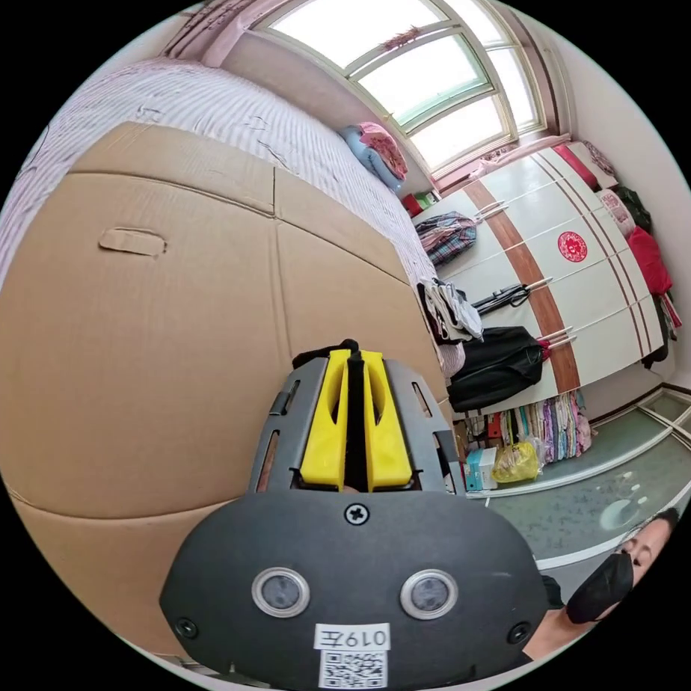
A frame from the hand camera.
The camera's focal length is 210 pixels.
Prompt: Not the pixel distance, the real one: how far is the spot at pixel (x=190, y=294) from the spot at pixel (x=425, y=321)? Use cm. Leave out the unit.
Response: 99

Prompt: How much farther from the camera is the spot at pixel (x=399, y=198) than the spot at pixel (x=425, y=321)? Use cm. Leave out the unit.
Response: 180

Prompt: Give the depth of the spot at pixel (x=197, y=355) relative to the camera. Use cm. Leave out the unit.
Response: 26

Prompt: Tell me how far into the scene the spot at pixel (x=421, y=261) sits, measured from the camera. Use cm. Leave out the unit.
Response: 160

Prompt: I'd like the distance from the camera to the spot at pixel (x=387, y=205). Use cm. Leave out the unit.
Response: 158

